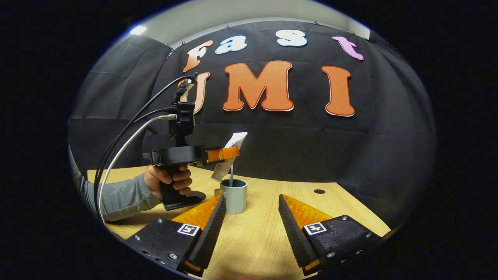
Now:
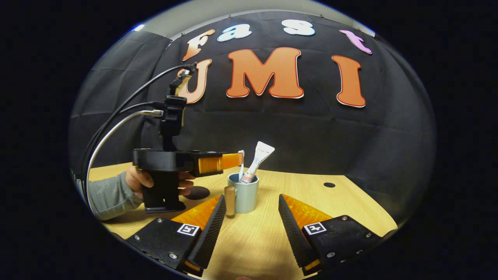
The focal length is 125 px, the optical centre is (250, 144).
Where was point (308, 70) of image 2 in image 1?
[299, 82]
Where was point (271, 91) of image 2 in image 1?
[263, 105]
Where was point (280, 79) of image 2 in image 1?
[272, 93]
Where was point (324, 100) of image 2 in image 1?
[313, 111]
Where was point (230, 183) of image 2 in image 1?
[222, 187]
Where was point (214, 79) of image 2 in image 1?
[212, 92]
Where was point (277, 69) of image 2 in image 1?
[270, 82]
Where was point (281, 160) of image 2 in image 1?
[273, 168]
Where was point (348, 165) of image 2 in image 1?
[339, 172]
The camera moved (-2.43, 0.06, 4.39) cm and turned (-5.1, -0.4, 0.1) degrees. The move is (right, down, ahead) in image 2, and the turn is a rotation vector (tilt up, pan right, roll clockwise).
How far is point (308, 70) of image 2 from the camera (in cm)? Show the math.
Match in image 1: (299, 82)
Lens distortion: too large to triangulate
Depth by eye ≈ 40.0 cm
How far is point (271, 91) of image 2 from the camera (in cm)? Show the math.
Match in image 1: (263, 105)
Lens distortion: too large to triangulate
Depth by eye ≈ 47.5 cm
